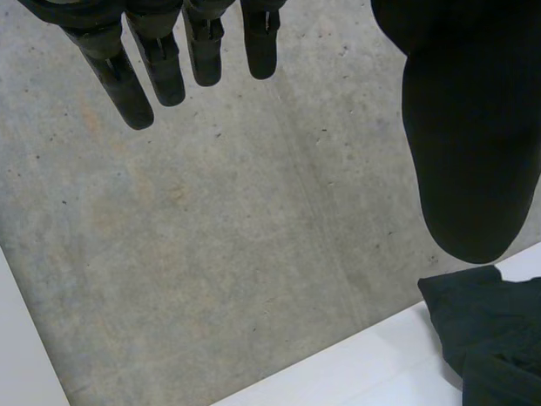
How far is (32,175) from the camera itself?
2.025 feet

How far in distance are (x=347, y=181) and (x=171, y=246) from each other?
381mm

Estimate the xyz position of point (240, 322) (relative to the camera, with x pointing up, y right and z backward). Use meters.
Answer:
(-0.239, -0.059, -0.681)

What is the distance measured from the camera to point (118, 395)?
0.640 meters

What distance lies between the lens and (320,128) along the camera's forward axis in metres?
0.712

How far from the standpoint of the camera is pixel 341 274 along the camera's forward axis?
71.9cm

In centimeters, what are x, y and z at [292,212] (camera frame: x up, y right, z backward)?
(-1.9, 4.5, -70.1)

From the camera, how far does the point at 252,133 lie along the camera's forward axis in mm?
687

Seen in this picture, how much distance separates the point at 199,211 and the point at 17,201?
0.324 meters

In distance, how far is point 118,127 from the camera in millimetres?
643

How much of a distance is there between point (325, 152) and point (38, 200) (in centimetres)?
55.4

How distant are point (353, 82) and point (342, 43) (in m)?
0.084

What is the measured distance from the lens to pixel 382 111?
2.415 ft

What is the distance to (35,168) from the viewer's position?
618 mm

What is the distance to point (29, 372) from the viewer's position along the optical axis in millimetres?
550

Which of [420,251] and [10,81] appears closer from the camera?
[10,81]

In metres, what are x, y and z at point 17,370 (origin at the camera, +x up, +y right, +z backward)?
(-0.262, -0.395, -0.531)

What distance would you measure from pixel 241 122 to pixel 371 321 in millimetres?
498

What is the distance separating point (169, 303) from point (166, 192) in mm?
215
